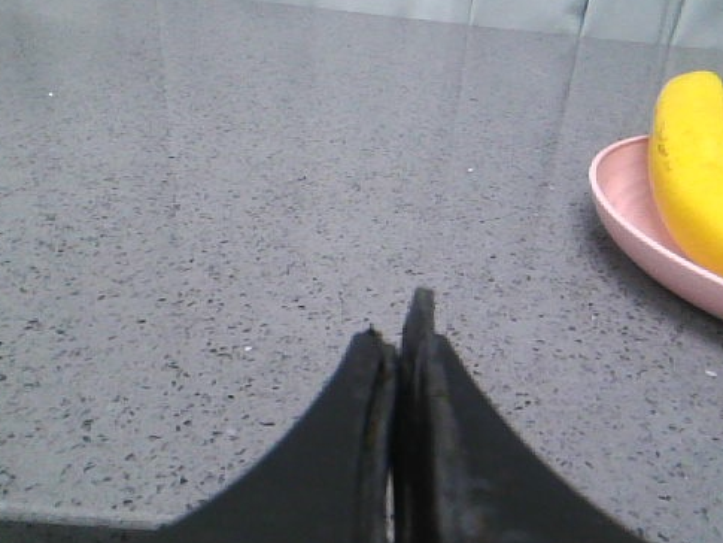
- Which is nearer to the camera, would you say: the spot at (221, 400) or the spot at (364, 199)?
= spot at (221, 400)
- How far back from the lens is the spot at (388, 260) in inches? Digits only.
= 11.9
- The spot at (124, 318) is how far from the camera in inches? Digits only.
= 10.1
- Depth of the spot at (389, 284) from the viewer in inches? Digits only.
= 11.3
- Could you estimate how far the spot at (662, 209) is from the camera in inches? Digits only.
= 12.3
